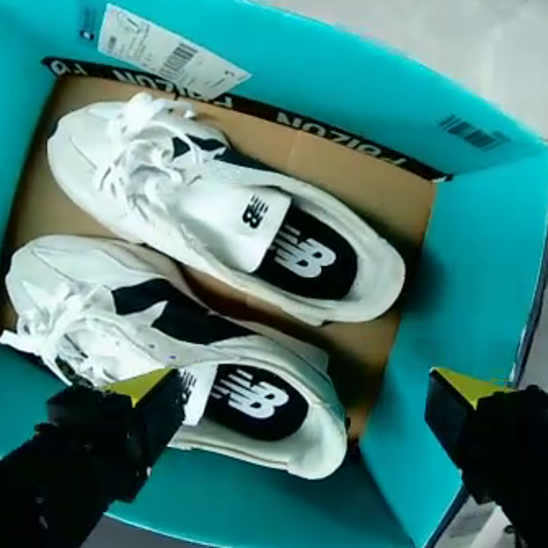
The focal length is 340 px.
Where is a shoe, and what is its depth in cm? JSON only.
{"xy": [149, 172], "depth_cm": 19.4}
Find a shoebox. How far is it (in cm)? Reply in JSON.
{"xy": [327, 106], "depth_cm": 22.5}
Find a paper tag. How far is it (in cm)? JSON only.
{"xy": [131, 38], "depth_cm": 17.4}
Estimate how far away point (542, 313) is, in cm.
34.7
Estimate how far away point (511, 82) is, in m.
1.24
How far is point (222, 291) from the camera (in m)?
0.28
